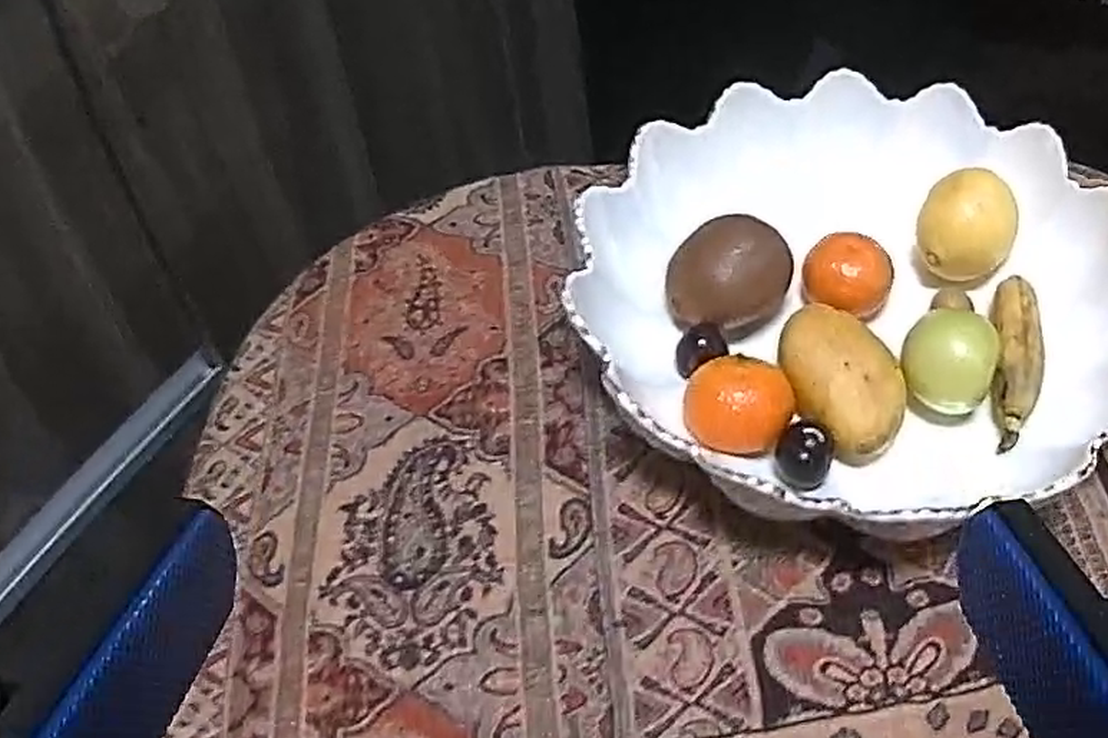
Input: Is the built-in dishwasher lost if only the right half of the frame is kept?
Output: No
Input: Measuring sideways from the lemon, which edge of the frame, right or left, could a ruler reach in the shortest distance?
Output: Right
Input: Hit the kiwi from its left side, as seen in the image: would it move toward the picture's middle?
Output: No
Input: If the lemon is the target, which direction of camera turn would correct the aim, right or left?
Output: Right
Input: Of the two upright gridlines in a rule-of-thirds overlay, which one, right or left, is closer to the built-in dishwasher?
Output: Right
Input: When the mango is dragged toward the photo's centre, which side of it leads, left or right?
Output: Left
